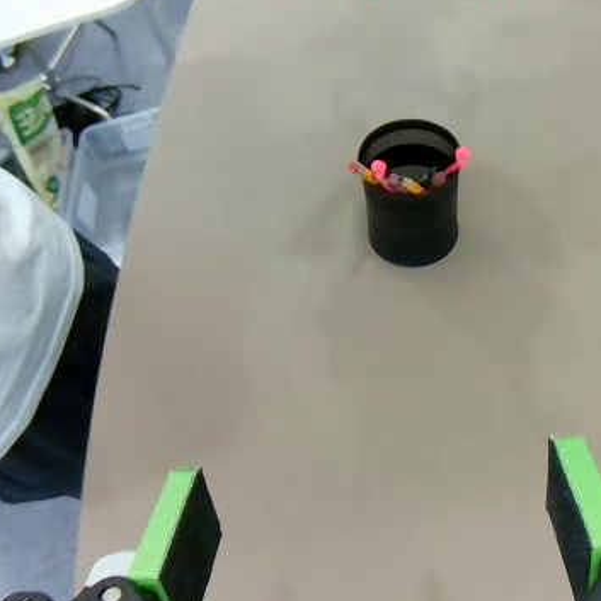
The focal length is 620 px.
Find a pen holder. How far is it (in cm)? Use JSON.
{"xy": [412, 227], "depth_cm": 49.0}
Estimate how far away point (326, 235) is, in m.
0.566
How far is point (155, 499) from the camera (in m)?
0.454
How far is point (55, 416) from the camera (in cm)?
68.5
